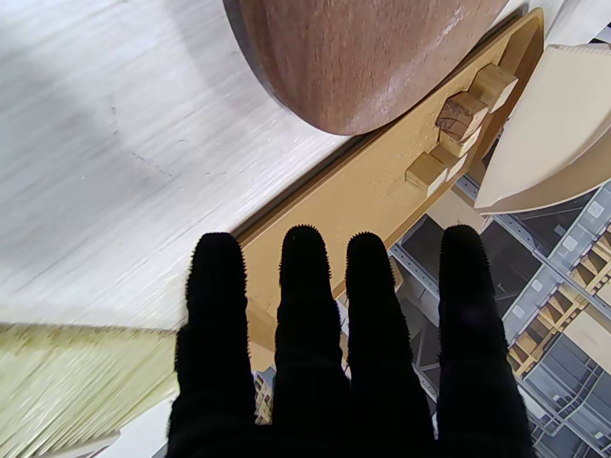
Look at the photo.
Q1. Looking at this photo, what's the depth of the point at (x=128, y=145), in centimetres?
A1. Its depth is about 12 centimetres.

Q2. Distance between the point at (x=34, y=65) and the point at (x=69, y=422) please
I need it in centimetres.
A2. Around 19 centimetres, point to point.

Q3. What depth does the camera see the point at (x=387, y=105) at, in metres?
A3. About 0.19 metres.

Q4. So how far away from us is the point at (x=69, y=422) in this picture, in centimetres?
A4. Depth: 20 centimetres.

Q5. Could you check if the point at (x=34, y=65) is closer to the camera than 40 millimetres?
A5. no

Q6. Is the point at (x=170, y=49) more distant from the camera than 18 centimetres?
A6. no

